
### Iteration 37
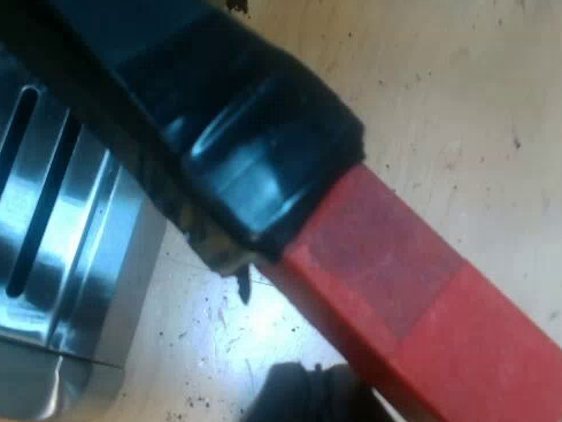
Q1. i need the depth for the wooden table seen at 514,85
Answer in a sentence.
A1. I'd estimate 0.342 meters.

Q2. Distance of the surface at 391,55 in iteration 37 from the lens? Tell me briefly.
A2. Estimated at 0.331 meters.


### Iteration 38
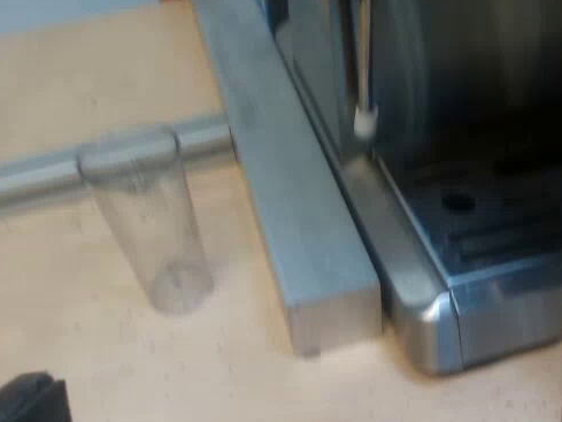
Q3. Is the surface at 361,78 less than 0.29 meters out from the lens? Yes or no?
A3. no

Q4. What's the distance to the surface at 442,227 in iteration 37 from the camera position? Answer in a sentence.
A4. The camera is 0.316 meters from the surface at 442,227 in iteration 37.

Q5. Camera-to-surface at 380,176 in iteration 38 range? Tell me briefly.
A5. Looks like 0.409 meters.

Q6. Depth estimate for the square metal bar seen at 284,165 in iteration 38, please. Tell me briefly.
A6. 0.433 meters.

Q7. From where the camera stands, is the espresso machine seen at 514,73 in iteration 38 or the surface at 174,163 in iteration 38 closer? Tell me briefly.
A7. Should be the surface at 174,163 in iteration 38.

